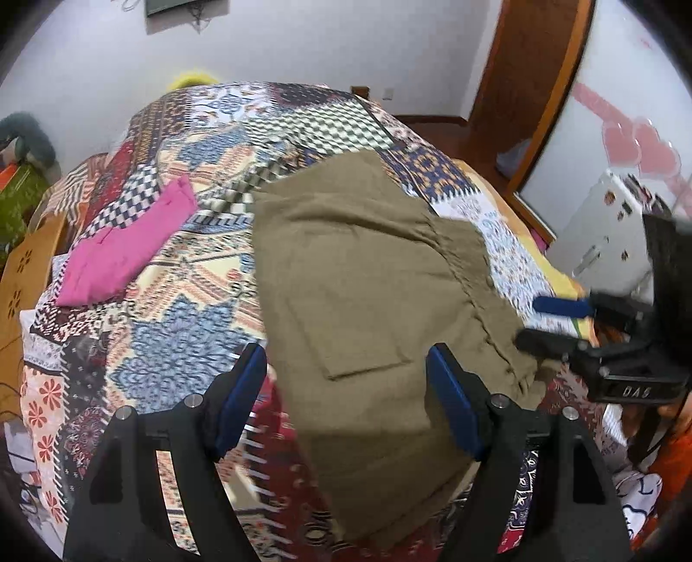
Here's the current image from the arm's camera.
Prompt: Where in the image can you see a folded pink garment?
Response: (x=126, y=246)

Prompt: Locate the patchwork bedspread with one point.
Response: (x=181, y=302)

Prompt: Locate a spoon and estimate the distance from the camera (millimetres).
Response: I can't find the spoon in this picture.

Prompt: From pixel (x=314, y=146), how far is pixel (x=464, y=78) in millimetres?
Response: The distance separating pixel (x=314, y=146) and pixel (x=464, y=78) is roughly 2156 mm.

